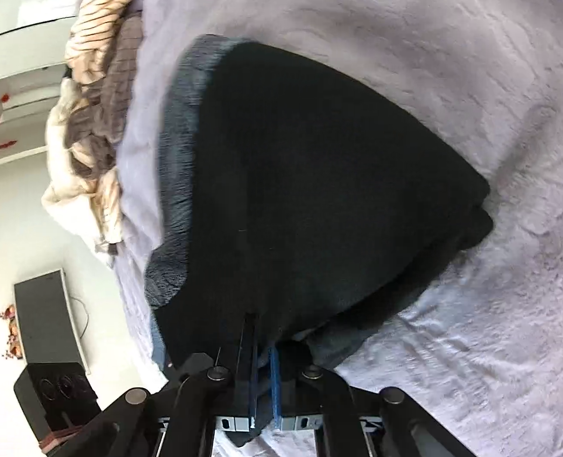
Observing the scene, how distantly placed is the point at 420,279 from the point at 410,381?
0.041m

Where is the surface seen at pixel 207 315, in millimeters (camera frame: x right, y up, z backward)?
(-45, -52, -150)

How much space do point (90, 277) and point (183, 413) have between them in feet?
5.854

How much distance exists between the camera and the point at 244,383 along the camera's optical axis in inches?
2.69

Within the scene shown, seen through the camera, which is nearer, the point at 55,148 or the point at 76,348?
the point at 55,148

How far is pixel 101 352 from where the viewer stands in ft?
3.725

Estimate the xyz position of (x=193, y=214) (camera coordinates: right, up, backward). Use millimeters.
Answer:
(-48, 8, -141)

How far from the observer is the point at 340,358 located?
0.104m

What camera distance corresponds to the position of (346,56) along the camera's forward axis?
8.3cm

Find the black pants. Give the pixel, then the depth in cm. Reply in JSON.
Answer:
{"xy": [311, 185], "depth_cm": 9.6}

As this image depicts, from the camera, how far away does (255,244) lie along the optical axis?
0.386 feet

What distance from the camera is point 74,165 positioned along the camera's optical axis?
502mm

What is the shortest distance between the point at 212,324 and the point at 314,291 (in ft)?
0.261

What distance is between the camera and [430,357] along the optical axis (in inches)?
2.90

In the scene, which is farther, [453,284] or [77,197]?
[77,197]

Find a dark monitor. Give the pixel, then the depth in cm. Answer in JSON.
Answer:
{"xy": [48, 318], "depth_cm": 101.1}

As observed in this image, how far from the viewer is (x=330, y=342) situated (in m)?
0.102

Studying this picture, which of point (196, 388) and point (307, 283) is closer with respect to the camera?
point (196, 388)

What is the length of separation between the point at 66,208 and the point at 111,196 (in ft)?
0.779
